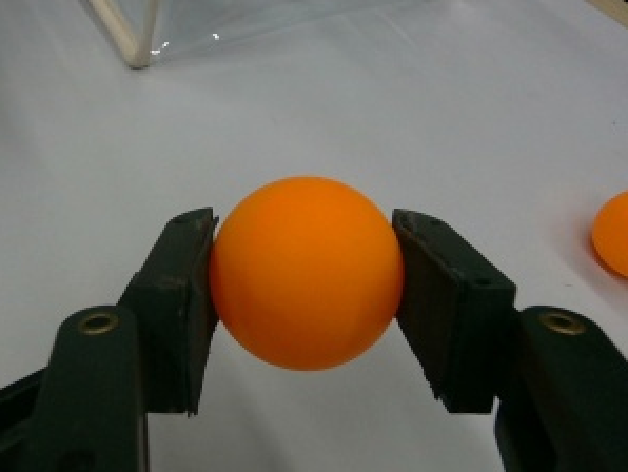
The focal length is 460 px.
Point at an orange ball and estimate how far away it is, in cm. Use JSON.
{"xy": [306, 256], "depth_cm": 7.5}
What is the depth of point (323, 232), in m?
0.077
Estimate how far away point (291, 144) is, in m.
0.215
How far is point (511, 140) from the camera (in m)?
0.239
